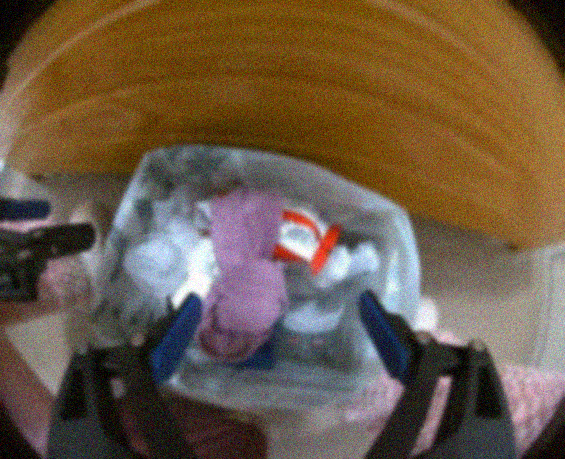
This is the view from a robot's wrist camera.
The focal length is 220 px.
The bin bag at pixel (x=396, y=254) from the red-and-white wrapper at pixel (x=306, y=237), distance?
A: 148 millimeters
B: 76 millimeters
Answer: B
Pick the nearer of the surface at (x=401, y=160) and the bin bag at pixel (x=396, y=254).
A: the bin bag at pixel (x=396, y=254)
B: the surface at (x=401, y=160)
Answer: A
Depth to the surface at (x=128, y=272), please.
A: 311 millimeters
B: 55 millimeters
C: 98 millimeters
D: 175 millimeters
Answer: D
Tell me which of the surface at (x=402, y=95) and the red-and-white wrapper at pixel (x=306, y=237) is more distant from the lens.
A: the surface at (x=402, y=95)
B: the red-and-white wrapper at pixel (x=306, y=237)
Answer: B
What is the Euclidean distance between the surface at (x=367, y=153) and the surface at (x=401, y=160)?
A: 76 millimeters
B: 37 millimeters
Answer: B
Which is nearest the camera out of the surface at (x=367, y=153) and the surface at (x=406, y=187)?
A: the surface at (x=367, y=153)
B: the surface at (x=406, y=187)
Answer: A
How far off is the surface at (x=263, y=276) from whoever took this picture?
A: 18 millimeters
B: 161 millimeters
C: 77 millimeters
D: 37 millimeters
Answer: B
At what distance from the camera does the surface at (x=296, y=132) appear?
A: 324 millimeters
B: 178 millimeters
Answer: B
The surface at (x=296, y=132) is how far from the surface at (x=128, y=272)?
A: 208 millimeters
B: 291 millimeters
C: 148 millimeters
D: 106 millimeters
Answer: A
